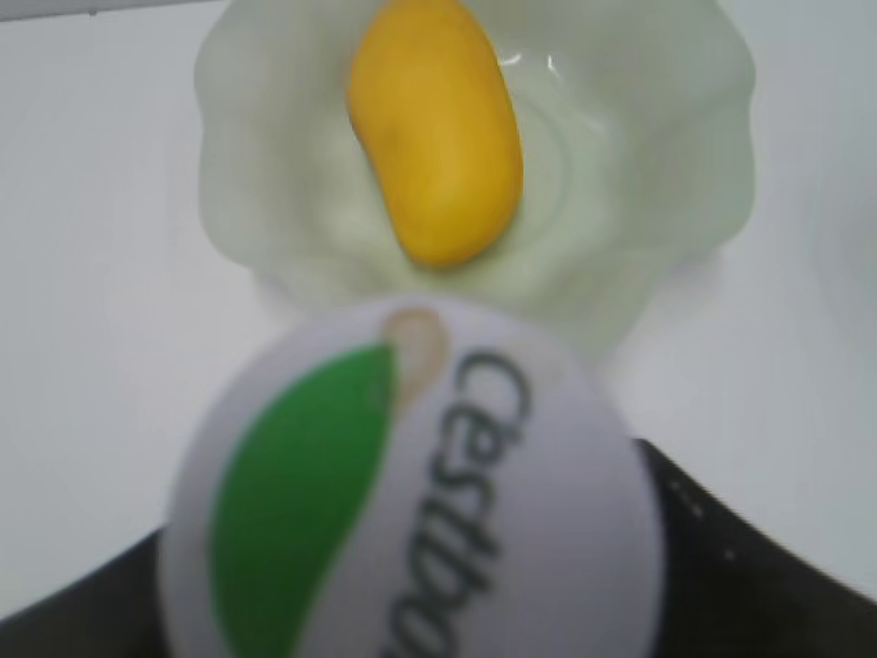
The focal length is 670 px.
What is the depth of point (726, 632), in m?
0.074
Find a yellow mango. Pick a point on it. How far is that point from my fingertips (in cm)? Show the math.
Where the fingertips would meet: pixel (451, 482), depth ≈ 12.0 cm
Yellow mango: pixel (428, 95), depth ≈ 24.0 cm
Forward = object depth - fingertip depth = 24.0 - 12.0 = 12.0 cm
Right of the fingertips ≈ -0.6 cm
Down from the fingertips ≈ -10.6 cm
Straight-line distance = √(forward² + right² + down²) = √(12.0² + (-0.6)² + (-10.6)²) = 16.0 cm
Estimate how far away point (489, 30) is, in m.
0.295
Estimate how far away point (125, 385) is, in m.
0.259
